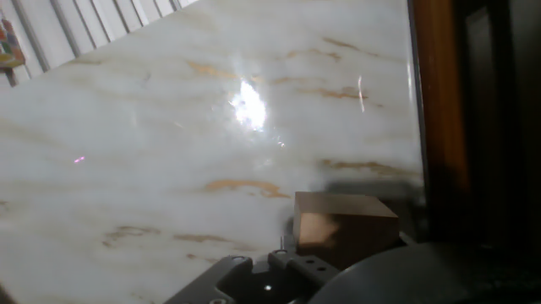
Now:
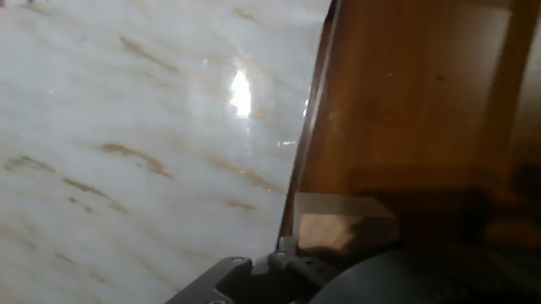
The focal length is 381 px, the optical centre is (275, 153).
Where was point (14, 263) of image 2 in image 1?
out of view
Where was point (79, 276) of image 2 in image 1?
out of view
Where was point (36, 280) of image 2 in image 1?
out of view
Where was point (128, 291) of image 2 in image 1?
out of view
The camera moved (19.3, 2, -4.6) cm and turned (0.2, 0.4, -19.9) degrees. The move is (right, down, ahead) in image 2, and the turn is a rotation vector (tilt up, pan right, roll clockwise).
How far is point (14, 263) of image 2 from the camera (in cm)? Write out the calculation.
Same point in image 1: out of view, so can't triangulate
Depth: about 53.6 cm
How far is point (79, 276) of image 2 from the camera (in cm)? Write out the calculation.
Same point in image 1: out of view, so can't triangulate
Depth: about 53.6 cm
